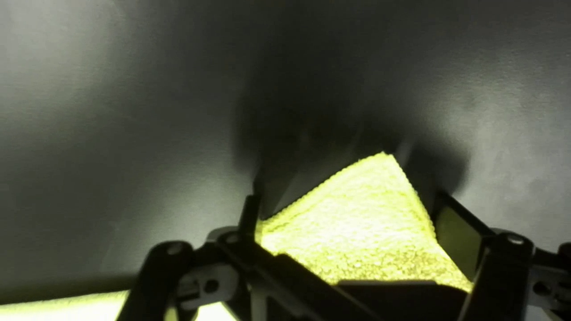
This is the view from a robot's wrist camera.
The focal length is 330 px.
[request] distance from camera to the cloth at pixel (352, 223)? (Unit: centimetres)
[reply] 16cm or so.
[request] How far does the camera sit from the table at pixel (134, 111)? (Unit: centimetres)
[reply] Looks like 15cm.
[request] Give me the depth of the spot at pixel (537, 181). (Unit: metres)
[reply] The spot at pixel (537, 181) sits about 0.15m away.
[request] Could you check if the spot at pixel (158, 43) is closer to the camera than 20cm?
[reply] Yes.
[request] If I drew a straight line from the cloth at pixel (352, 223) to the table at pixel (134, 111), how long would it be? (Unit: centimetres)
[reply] approx 12cm
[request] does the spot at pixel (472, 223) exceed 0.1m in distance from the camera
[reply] Yes.
